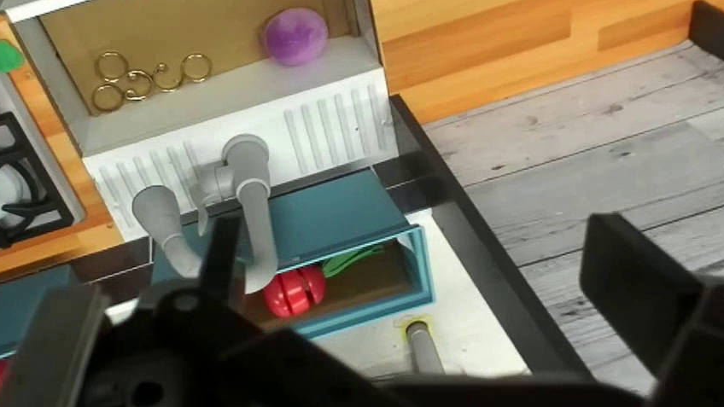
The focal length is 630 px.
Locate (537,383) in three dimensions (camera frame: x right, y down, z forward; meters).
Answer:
(0.027, 0.028, 0.101)

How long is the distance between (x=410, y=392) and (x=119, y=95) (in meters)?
0.665

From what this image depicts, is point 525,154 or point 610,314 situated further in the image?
point 525,154

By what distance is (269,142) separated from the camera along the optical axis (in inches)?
25.75

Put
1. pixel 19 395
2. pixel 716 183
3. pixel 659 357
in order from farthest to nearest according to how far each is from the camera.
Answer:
pixel 716 183 → pixel 659 357 → pixel 19 395

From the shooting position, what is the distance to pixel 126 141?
0.629 meters

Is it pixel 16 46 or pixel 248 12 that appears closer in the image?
pixel 16 46

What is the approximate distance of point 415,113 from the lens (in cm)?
67.6

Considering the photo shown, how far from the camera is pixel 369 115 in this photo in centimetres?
66.1

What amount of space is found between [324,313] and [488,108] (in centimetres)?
28.3

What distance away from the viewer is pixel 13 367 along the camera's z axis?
93 millimetres

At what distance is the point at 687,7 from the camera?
2.222ft

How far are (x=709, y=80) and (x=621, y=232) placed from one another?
1.897 feet

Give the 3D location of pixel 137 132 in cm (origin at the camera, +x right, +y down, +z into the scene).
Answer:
(-23.7, -7.4, 63.8)

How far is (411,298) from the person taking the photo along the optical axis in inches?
23.83

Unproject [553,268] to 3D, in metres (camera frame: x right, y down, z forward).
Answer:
(0.149, 0.050, 0.512)

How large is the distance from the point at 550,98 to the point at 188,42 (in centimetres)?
39.2

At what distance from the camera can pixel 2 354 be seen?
0.528m

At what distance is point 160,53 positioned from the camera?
660mm

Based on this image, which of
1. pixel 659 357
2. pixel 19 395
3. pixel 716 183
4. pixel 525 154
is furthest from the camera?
pixel 525 154

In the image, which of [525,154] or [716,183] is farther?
[525,154]

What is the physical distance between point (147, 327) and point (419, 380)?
4.9cm

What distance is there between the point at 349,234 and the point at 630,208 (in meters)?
0.235
